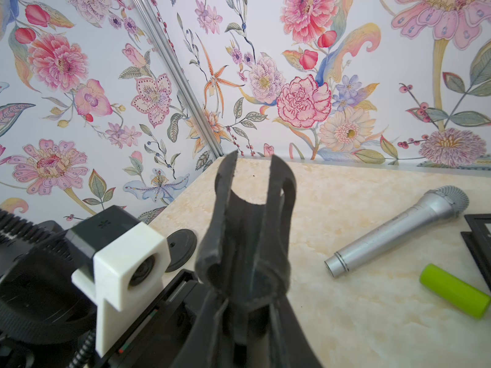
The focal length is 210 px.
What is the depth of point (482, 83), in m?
0.328
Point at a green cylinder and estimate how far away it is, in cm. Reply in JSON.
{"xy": [467, 298], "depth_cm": 23.9}
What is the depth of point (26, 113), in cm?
51.5
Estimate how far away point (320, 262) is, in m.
0.367
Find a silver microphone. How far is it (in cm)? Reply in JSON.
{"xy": [442, 203], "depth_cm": 31.4}
